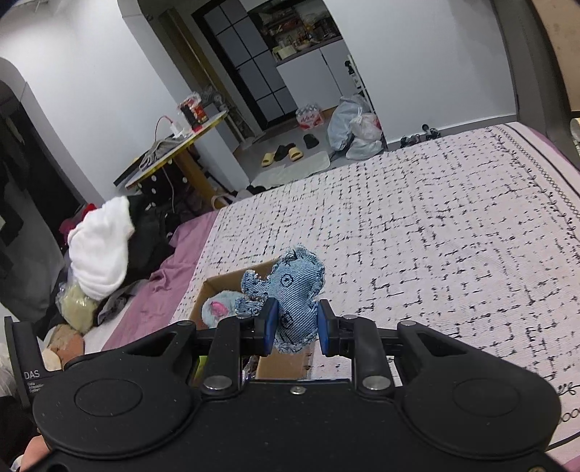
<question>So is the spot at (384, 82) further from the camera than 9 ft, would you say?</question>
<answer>Nope</answer>
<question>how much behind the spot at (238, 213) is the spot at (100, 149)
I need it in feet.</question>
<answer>Approximately 1.9 ft</answer>
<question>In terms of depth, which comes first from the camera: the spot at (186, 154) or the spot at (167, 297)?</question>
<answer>The spot at (167, 297)</answer>
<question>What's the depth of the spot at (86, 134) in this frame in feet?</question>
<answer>Approximately 4.2 ft</answer>
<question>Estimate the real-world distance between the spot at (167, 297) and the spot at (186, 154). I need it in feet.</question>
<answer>Approximately 2.4 ft</answer>
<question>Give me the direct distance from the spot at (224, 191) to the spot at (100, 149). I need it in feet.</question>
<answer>Approximately 3.2 ft</answer>
